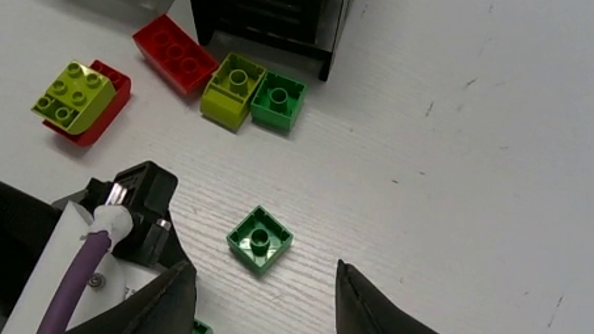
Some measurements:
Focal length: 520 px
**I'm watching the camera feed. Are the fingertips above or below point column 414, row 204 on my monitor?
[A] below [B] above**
A

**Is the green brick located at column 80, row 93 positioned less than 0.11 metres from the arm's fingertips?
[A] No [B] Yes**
A

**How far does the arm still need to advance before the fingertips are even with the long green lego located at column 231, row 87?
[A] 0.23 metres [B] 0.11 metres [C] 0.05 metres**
A

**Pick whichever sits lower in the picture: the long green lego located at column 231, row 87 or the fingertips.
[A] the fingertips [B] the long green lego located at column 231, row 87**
A

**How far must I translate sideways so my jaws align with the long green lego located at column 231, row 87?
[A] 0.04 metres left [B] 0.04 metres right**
A

